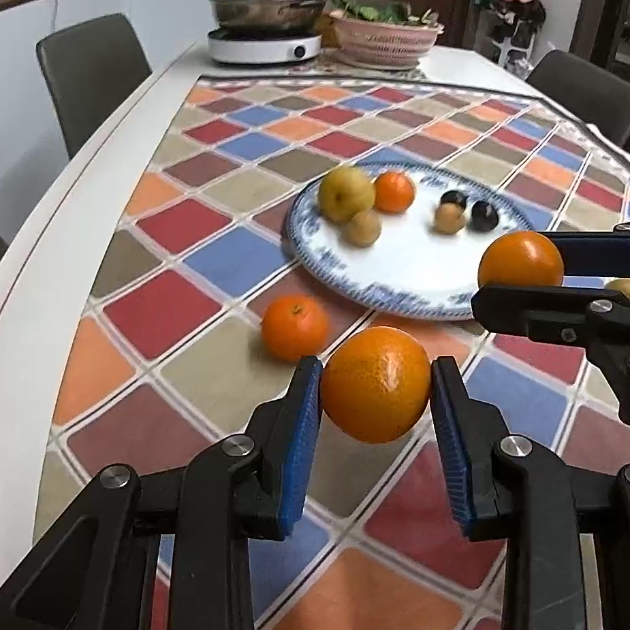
<question>Of the small fruit @ column 374, row 381 and the yellow pear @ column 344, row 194, is the yellow pear the one that isn't nearer the camera?</question>
<answer>yes</answer>
<question>Sorting by position in the frame with the lowest in the image listed first, which of the yellow pear or the small fruit @ column 374, row 381 comes first?</question>
<answer>the small fruit</answer>
